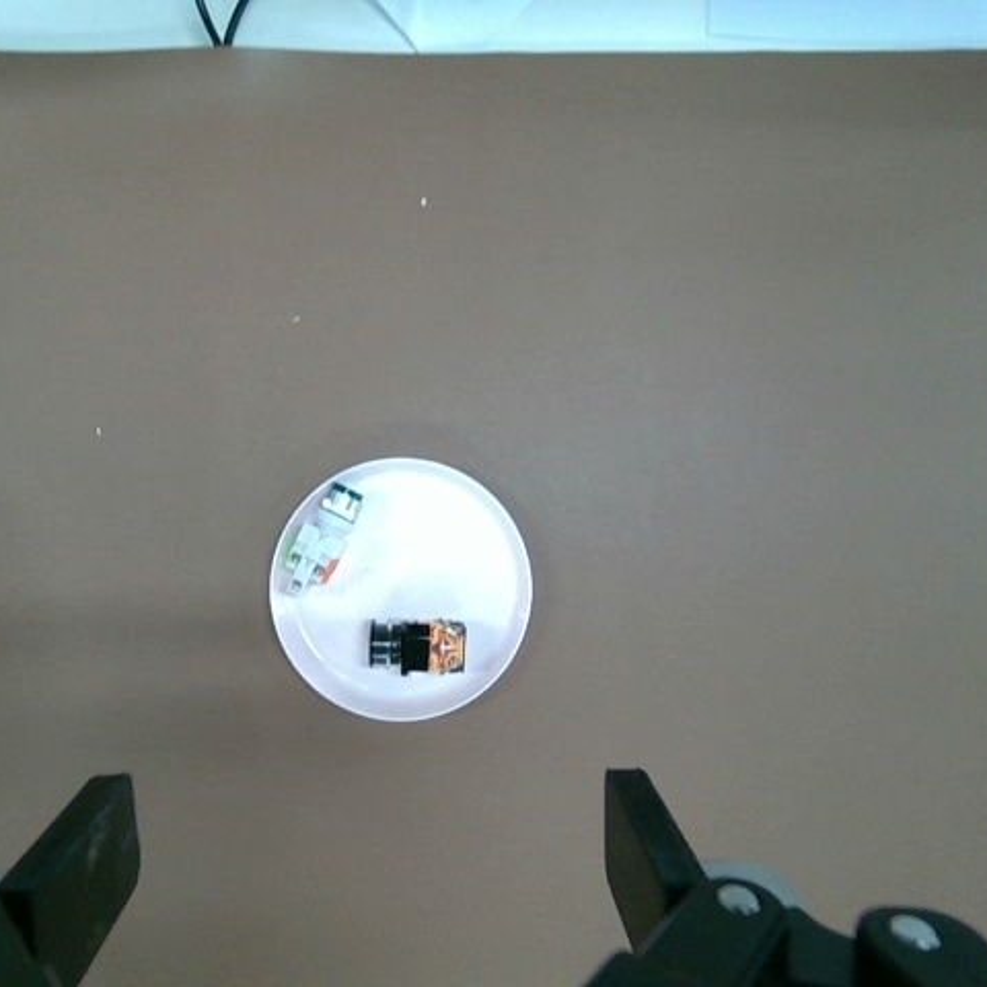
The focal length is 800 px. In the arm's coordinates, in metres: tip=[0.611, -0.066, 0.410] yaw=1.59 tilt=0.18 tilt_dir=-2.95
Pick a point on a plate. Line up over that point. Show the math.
Plate: pixel (439, 550)
Spot straight below the gripper: (421, 611)
Error right in the image ≈ 0.014 m
Error up in the image ≈ 0.045 m
Image right, in the arm's axes = (cos(yaw), sin(yaw)) = (cos(1.59), sin(1.59)) = (-0.019, 1.000)
Image up, in the arm's axes = (-sin(yaw), cos(yaw)) = (-1.000, -0.019)
Move = error right × image right + error up × image up = 0.014 × (-0.019, 1.000) + 0.045 × (-1.000, -0.019) = (-0.045, 0.013) m
Goal = tip + move = (0.611, -0.066) + (-0.045, 0.013) = (0.566, -0.053) m
Length of the move = √((-0.045)² + 0.013²) = 0.047 m
Lined up already (within 0.02 m)? 0.047 ≥ 0.02, so no
